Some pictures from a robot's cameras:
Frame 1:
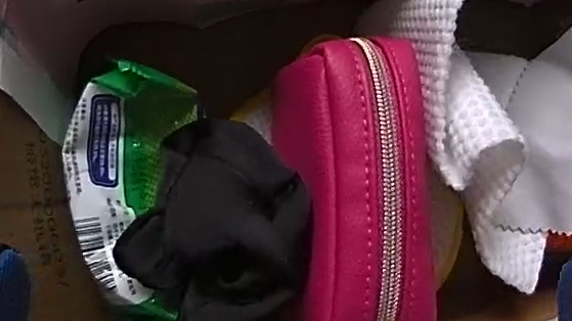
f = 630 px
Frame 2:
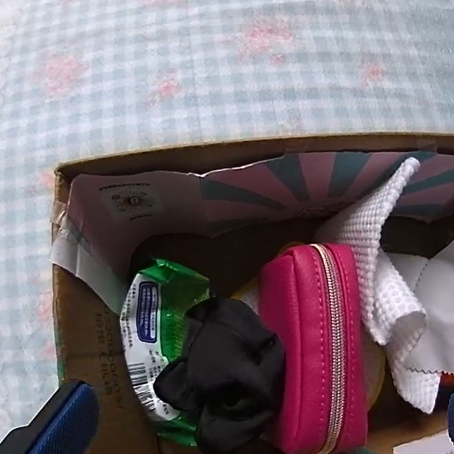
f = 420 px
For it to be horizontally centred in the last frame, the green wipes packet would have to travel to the right.
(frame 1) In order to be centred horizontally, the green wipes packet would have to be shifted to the right.
